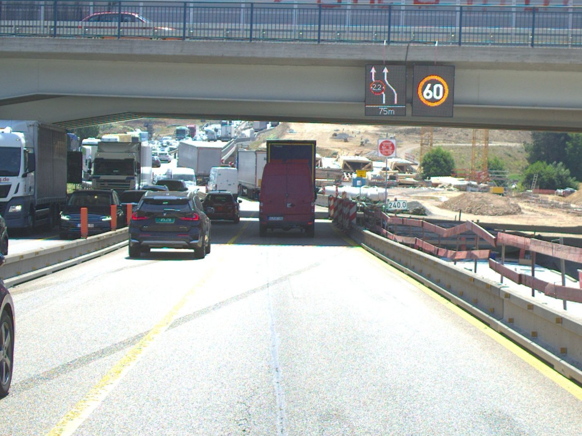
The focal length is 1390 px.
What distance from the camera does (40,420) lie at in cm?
948

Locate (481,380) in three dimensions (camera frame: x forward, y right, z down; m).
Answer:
(11.83, 1.63, 1.38)

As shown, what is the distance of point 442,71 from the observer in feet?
146

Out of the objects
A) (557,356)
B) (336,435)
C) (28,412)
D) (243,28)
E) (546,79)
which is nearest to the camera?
(336,435)

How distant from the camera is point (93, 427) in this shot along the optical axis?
929 cm

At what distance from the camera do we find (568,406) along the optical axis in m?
10.3

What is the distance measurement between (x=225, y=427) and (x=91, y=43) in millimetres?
39326

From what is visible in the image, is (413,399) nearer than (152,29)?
Yes

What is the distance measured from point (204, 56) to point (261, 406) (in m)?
37.5

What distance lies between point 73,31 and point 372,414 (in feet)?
140

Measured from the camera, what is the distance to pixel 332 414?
385 inches

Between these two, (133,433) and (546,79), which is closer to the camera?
(133,433)

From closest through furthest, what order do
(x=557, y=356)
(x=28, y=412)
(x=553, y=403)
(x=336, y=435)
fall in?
1. (x=336, y=435)
2. (x=28, y=412)
3. (x=553, y=403)
4. (x=557, y=356)

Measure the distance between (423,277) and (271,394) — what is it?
1628cm

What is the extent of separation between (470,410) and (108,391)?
2.83 metres

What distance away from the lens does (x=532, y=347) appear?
14.0 m

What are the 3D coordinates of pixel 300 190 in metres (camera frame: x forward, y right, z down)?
(47.67, 0.33, -0.96)

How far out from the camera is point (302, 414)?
9860 mm

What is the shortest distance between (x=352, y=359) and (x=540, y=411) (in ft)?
10.7

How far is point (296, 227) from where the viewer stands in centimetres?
4908

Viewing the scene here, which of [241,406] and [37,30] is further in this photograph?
[37,30]

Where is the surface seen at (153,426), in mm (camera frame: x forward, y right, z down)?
(9297, -918, 1391)

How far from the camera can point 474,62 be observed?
148ft
